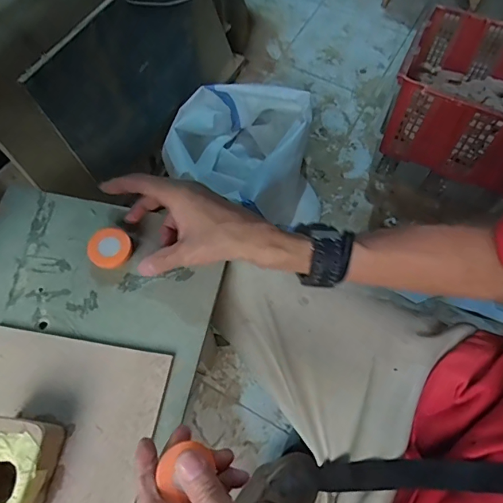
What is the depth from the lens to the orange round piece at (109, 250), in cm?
39.2
